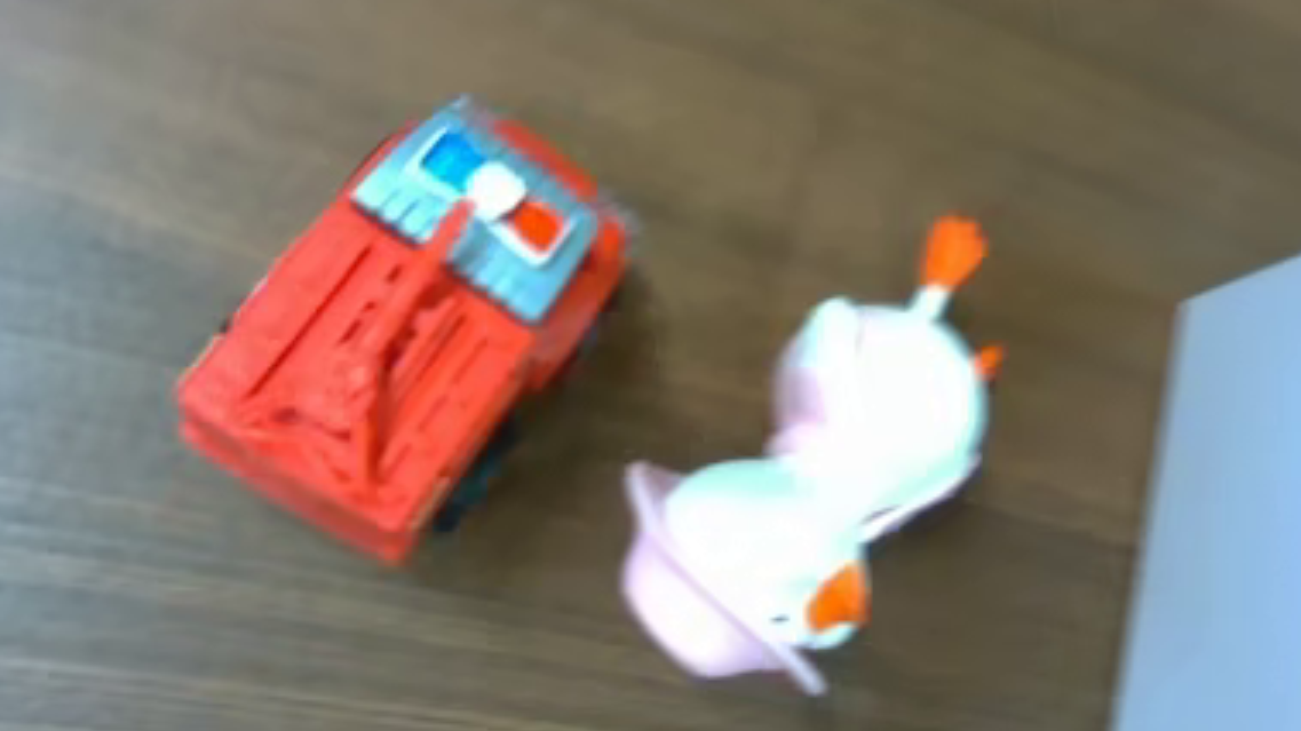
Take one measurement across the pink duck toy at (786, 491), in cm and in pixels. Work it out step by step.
Actual size ≈ 12.8 cm
Edges: (673, 656), (970, 223)
Size in the image = √((970 - 673)² + (656 - 223)²) = 525 px
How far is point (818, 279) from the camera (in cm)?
31.2
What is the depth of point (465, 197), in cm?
20.3
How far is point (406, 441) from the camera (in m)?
0.20
